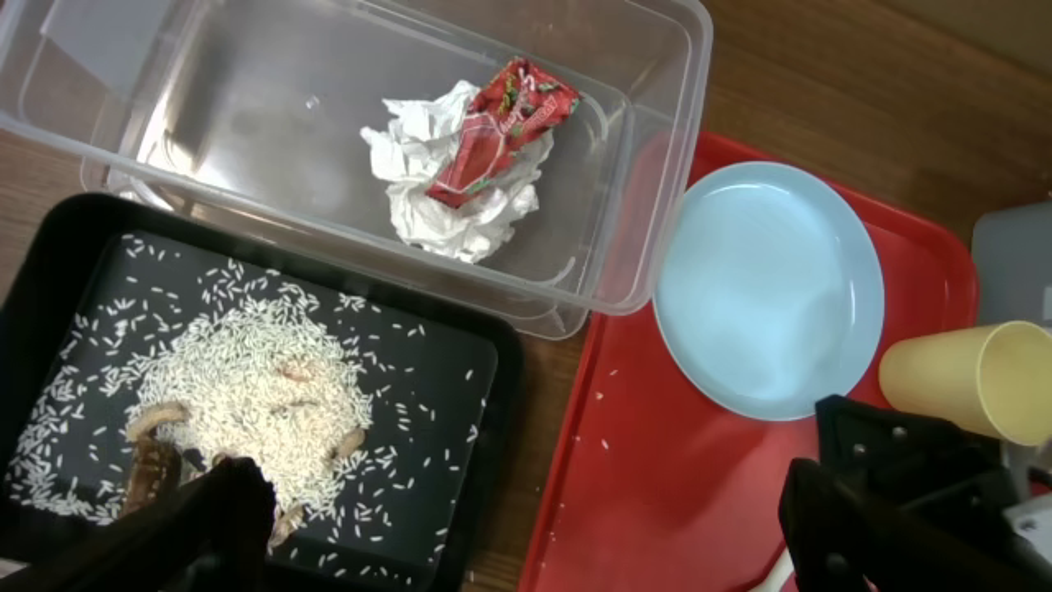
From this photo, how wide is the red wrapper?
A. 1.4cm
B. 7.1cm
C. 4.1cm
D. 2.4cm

C

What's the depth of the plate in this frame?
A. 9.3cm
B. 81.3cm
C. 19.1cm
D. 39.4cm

D

